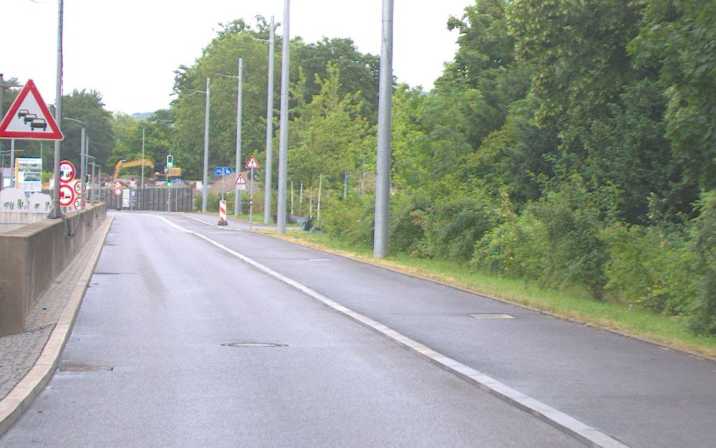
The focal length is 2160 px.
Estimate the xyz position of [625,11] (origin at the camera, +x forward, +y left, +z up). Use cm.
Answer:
(5036, -623, 493)

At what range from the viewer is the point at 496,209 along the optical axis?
47516 millimetres

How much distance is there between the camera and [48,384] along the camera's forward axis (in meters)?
17.6

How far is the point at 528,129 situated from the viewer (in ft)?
194

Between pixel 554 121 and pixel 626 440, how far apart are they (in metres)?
41.7

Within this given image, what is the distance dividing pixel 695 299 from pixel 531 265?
13537 millimetres

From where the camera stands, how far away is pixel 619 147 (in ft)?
151

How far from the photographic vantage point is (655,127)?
44.2 metres

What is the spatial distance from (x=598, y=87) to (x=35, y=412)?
35096 mm

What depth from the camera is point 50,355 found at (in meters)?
21.1

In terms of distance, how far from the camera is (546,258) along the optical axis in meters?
39.9

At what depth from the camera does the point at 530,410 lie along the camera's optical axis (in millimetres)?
16152

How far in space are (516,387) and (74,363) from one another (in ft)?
14.3

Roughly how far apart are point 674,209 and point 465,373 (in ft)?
73.8

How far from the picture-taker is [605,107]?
1954 inches

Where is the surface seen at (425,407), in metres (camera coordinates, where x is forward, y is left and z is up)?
(16.83, -0.52, -1.42)

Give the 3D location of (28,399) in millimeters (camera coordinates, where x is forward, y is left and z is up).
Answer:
(16431, 2493, -1314)
